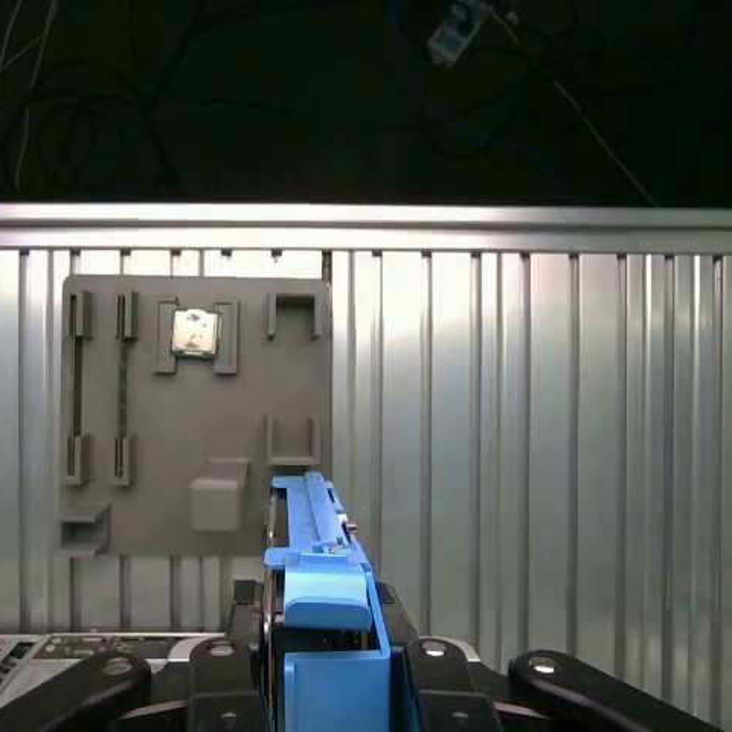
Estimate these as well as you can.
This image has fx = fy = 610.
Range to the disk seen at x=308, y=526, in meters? Approx. 0.168 m.
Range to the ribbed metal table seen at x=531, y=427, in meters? Approx. 0.483 m.
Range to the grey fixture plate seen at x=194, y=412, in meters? Approx. 0.466 m.
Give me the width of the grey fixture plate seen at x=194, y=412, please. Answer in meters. Approx. 0.205 m.
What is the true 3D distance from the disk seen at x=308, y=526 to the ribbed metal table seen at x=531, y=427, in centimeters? Approx. 36.8 cm.
